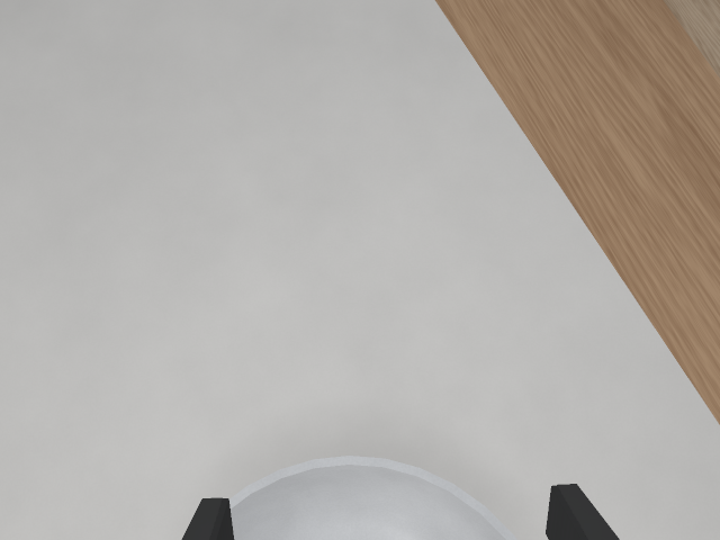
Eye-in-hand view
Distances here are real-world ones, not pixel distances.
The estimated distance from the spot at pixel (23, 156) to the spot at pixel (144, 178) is 6.8 cm.
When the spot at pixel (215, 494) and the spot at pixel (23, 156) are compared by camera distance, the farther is the spot at pixel (23, 156).
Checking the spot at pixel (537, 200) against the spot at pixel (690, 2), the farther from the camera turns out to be the spot at pixel (690, 2).
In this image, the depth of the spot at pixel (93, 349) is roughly 23.0 cm.
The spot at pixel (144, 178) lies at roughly 24.9 cm from the camera.
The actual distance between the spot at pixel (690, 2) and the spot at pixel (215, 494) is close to 151.8 cm.
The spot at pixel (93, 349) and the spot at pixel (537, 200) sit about 23.0 cm from each other.
